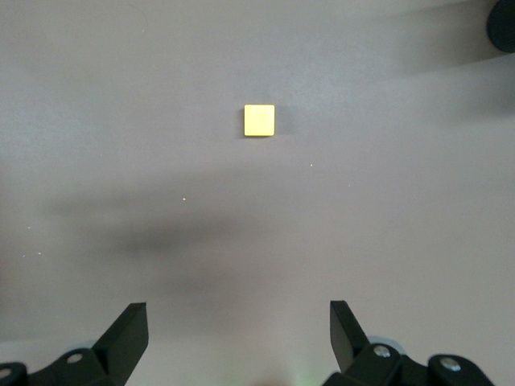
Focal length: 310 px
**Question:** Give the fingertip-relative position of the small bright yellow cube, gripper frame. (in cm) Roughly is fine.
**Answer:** 2 cm right, 15 cm up and 37 cm forward

